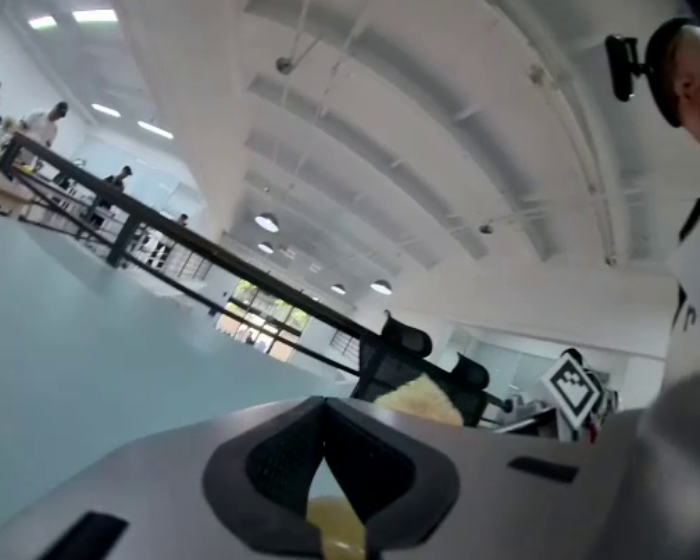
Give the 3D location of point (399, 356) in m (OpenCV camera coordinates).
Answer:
(0.284, 0.425, 1.131)

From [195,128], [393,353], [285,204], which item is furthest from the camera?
[285,204]

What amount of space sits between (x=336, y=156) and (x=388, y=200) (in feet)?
4.640

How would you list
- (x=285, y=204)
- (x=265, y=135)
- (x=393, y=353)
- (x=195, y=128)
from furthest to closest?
(x=285, y=204) > (x=265, y=135) > (x=195, y=128) > (x=393, y=353)

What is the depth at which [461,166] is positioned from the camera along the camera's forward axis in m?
2.899

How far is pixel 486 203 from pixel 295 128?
3.753 meters

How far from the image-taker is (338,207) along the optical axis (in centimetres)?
522.0

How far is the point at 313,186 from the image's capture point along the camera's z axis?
4824mm

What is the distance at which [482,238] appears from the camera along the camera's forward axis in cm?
404.1

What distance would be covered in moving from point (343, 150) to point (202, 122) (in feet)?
8.644

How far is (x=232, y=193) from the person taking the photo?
5.771 metres

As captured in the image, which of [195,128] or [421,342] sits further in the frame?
[195,128]

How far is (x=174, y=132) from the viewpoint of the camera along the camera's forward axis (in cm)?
236.5

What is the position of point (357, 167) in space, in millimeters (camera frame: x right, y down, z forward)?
(187, -2260, 4021)

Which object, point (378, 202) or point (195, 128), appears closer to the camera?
point (195, 128)

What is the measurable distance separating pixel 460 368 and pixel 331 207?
4833 millimetres

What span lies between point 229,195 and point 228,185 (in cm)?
56.0

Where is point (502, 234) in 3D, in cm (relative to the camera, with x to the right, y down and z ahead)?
(291.8, -91.4, 364.7)

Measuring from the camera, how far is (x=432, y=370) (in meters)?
1.246

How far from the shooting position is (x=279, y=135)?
3888 millimetres

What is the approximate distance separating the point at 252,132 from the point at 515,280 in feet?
22.055

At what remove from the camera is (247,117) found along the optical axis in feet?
11.707

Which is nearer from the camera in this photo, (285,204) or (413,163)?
(413,163)
